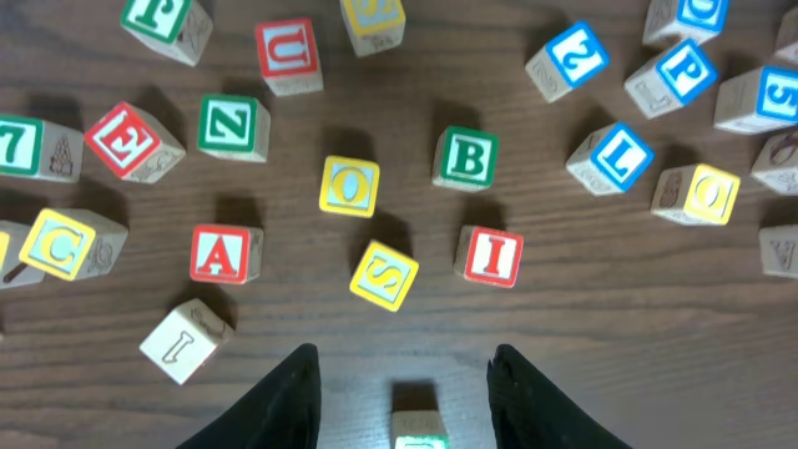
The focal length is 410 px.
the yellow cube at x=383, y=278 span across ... 3.0 centimeters.
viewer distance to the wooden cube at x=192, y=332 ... 21.1 centimeters.
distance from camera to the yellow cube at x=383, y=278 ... 22.0 centimeters.
